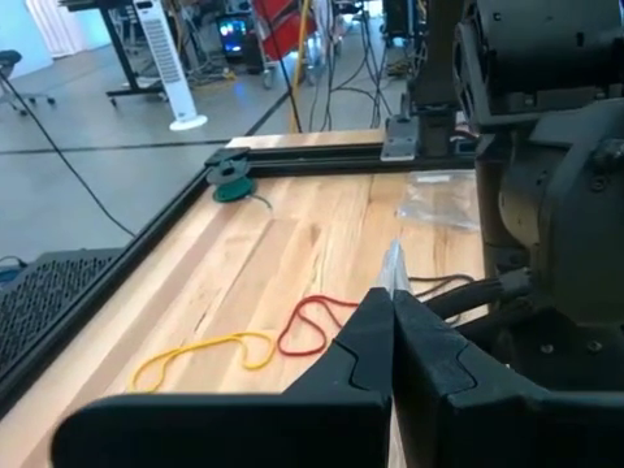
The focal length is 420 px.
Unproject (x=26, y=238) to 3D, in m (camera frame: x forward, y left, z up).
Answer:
(2.313, 1.473, -0.024)

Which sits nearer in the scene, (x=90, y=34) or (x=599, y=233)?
(x=599, y=233)

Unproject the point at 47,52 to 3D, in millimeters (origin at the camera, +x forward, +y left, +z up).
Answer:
(5103, 3014, 2079)

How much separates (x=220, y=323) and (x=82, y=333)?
0.15 meters

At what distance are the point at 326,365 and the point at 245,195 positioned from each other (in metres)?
0.61

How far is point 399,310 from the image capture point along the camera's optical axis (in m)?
0.09

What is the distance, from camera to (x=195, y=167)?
2772mm

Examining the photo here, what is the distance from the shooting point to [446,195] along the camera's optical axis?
56.5 centimetres

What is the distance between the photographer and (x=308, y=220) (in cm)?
57.3

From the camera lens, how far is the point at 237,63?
4464 millimetres

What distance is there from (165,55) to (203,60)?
1.34 meters

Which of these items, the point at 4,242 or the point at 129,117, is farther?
the point at 129,117

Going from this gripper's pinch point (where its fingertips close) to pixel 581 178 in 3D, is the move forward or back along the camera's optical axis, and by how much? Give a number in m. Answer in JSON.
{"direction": "forward", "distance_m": 0.028}

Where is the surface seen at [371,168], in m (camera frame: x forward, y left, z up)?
(0.655, -0.094, 0.103)

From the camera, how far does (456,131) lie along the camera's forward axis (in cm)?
60.5

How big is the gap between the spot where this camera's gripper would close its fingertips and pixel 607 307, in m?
0.09

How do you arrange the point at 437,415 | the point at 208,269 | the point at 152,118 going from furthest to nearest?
1. the point at 152,118
2. the point at 208,269
3. the point at 437,415

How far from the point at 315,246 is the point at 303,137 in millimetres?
340

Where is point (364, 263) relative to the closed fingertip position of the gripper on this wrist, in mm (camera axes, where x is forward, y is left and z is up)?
(369, -40, -13)

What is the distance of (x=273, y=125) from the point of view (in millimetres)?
3152

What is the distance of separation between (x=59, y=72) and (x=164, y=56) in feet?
9.88

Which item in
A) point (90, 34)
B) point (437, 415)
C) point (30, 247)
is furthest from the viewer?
point (90, 34)

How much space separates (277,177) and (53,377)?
0.41 metres

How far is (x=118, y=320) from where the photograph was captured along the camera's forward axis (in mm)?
469

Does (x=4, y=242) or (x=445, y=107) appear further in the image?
(x=4, y=242)

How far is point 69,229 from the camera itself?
232.1cm

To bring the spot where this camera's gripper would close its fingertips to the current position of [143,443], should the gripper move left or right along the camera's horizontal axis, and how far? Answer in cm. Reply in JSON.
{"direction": "left", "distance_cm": 3.5}
